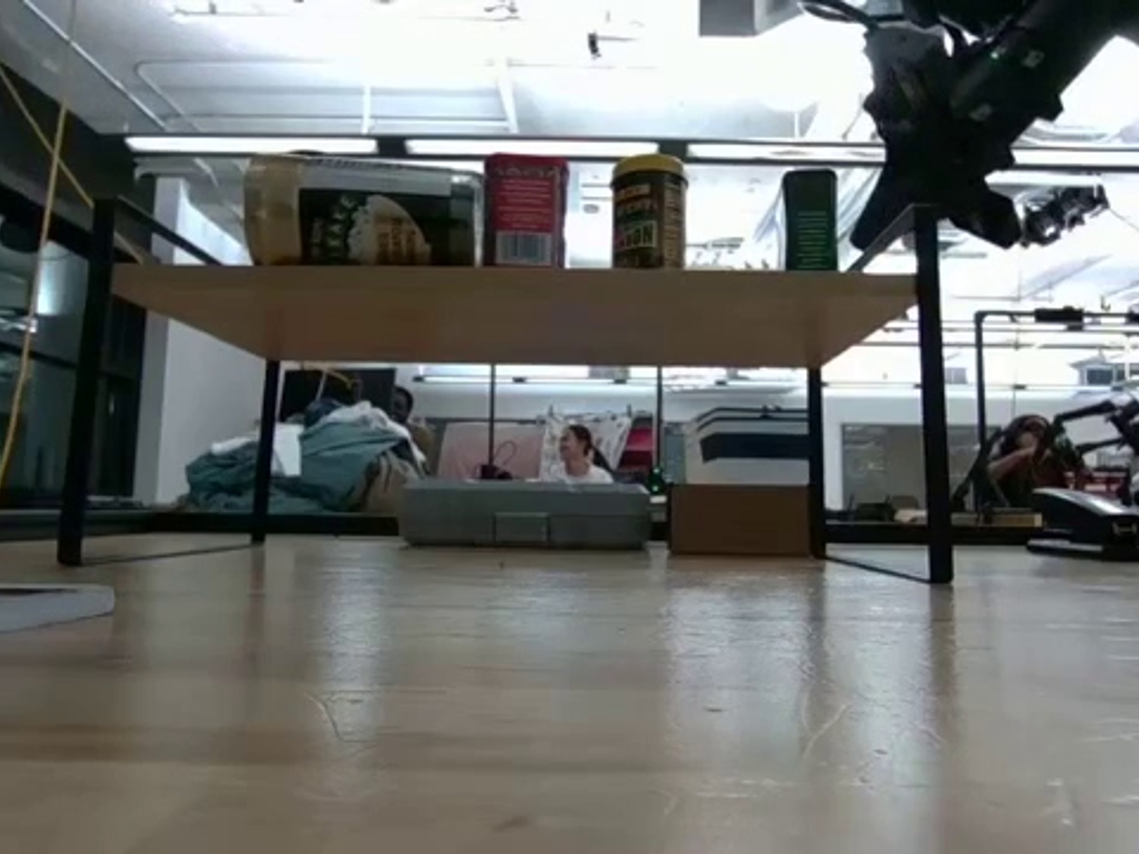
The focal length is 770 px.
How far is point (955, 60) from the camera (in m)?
0.43
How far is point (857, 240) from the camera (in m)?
0.51
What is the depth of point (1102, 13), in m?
0.46
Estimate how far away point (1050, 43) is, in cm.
46.6
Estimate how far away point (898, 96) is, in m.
0.53
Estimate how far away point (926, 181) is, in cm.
48.3
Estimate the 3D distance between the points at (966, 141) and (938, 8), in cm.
11.6
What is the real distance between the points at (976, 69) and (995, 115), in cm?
3.6
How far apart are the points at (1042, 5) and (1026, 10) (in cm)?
0.9
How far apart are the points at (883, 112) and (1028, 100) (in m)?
0.10
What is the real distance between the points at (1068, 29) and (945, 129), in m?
0.09
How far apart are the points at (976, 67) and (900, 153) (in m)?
0.06
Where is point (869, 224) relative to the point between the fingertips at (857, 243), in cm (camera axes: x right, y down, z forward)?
0.4, -1.0, -1.0
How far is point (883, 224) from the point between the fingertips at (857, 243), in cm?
2.1
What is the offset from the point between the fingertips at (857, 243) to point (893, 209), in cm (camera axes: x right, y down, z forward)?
1.5, -1.6, -2.2
